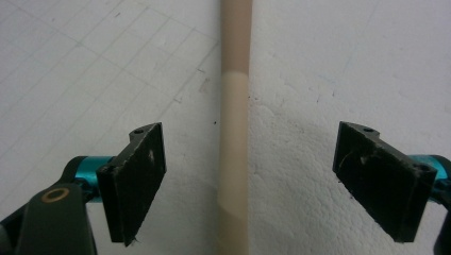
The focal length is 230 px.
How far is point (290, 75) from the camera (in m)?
0.137
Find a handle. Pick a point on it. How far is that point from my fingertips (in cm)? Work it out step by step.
Where the fingertips would meet: pixel (243, 140), depth ~ 11.2 cm
Handle: pixel (234, 132), depth ~ 12.1 cm
Ahead = object depth - fingertip depth = 12.1 - 11.2 = 0.9 cm
Right of the fingertips ~ -0.4 cm
Down from the fingertips ~ -0.4 cm
Straight-line distance = sqrt(ahead**2 + right**2 + down**2) = sqrt(0.9**2 + (-0.4)**2 + (-0.4)**2) = 1.1 cm
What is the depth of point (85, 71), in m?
0.142
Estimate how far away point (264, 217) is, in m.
0.111
